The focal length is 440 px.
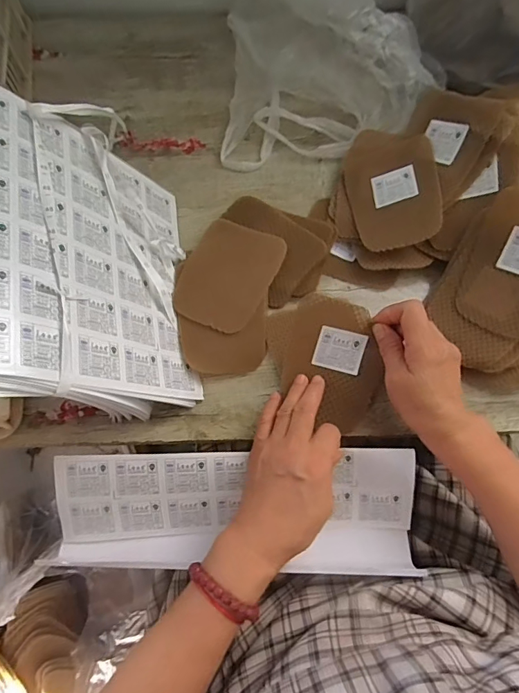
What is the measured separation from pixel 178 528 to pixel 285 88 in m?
0.53

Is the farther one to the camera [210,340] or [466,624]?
[210,340]

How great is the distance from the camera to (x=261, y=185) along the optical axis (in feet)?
1.78

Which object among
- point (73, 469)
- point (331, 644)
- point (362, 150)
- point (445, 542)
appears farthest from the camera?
point (362, 150)

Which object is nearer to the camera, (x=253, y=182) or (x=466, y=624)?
(x=466, y=624)

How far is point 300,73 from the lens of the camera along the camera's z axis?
55.3 cm

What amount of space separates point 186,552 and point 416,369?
27.1 cm

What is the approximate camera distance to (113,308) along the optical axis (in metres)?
0.39

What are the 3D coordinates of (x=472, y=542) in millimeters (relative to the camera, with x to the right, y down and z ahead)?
(210, 193, 422)

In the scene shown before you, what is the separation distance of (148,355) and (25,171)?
0.18 m

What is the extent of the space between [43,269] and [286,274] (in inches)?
9.51

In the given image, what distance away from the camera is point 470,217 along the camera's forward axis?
45.2cm

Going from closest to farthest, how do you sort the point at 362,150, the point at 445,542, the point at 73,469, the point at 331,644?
1. the point at 331,644
2. the point at 73,469
3. the point at 445,542
4. the point at 362,150

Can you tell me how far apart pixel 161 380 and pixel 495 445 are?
0.992 ft

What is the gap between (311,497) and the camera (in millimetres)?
338

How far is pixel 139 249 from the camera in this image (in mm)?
442

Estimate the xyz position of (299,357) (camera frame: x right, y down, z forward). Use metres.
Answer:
(0.039, 0.012, 0.428)

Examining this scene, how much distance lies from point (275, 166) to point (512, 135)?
0.26 m

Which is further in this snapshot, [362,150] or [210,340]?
[362,150]

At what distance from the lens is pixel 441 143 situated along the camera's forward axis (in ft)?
1.58

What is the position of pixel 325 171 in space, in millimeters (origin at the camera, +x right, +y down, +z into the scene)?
(82, -216, 551)

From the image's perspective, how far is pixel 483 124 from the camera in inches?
17.92

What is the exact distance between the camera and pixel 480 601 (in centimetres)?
34.0
